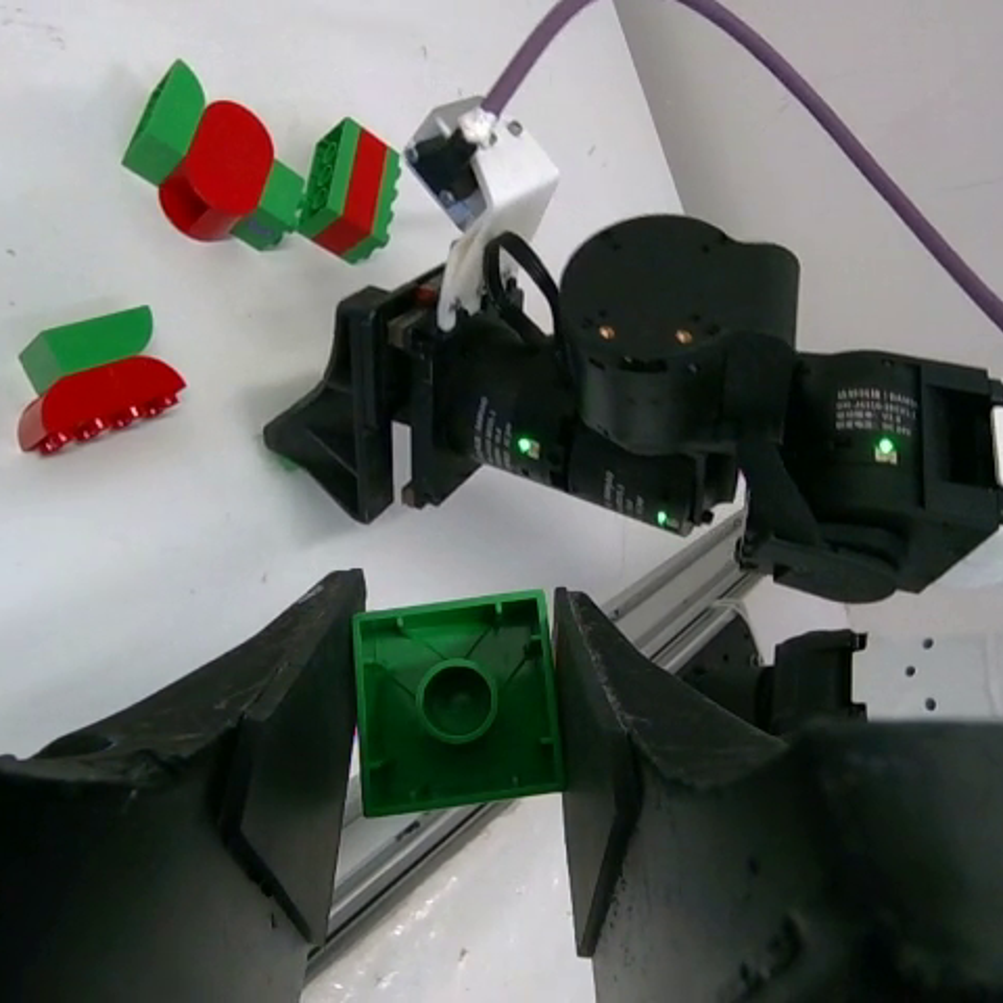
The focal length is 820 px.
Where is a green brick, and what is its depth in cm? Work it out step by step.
Position in the image: (456, 680)
Edges: (443, 604), (466, 803)
Span in pixels = sqrt((466 - 443)^2 + (803 - 604)^2) = 200 px
True span: about 3.1 cm
Depth = focal length * true span / span in pixels = 820 * 3.1 / 200 = 12.7 cm
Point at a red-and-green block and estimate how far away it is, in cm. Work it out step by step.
Position in the image: (354, 168)
Edges: (337, 255), (365, 128)
Span in pixels = sqrt((365 - 337)^2 + (255 - 128)^2) = 130 px
True span: about 7.1 cm
Depth = focal length * true span / span in pixels = 820 * 7.1 / 130 = 44.8 cm
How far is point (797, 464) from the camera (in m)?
0.28
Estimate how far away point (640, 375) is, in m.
0.24
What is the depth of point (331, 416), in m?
0.36
